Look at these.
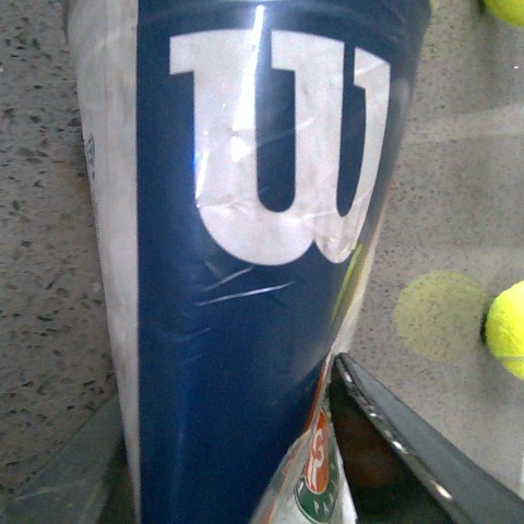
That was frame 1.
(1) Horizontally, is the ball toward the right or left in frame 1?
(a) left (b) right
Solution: b
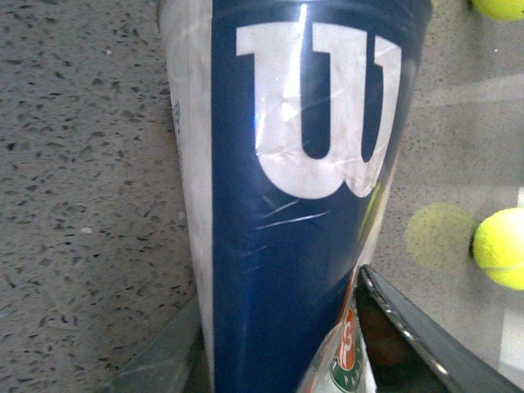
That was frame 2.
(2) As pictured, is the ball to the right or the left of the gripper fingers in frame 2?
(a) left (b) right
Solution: b
